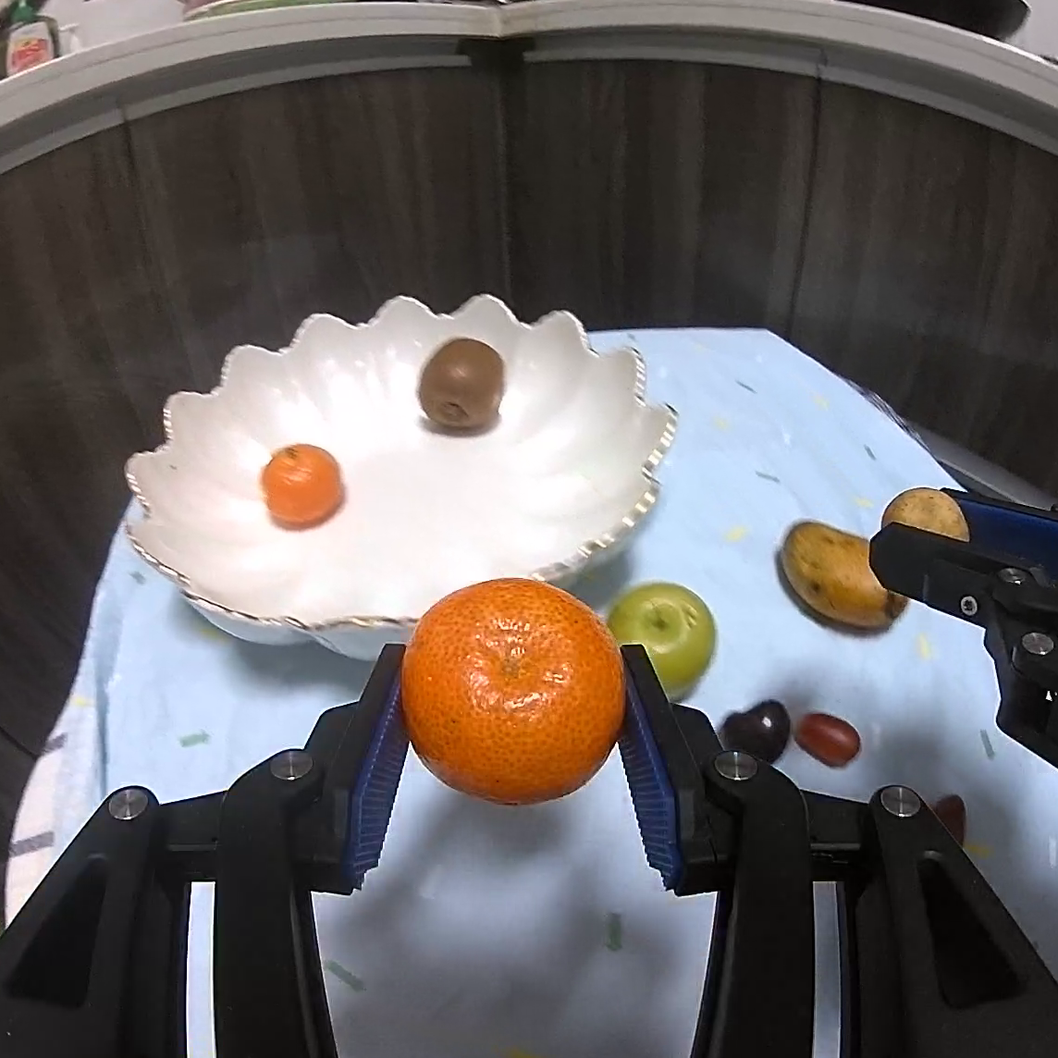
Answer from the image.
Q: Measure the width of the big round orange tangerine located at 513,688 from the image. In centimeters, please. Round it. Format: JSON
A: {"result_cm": 4}
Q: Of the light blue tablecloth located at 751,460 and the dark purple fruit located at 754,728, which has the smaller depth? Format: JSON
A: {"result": "dark purple fruit"}
